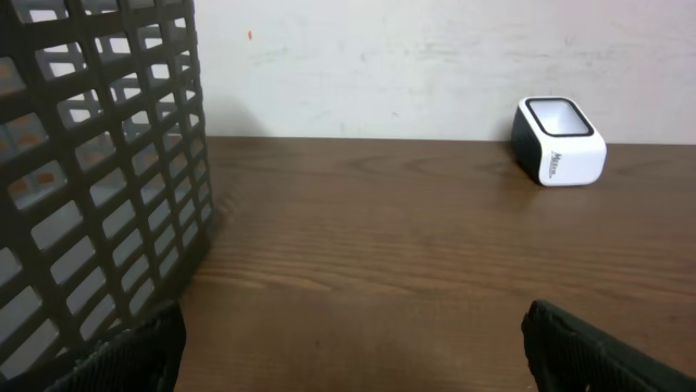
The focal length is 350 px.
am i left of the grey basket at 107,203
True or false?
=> False
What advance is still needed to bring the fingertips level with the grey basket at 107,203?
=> 10.8 centimeters
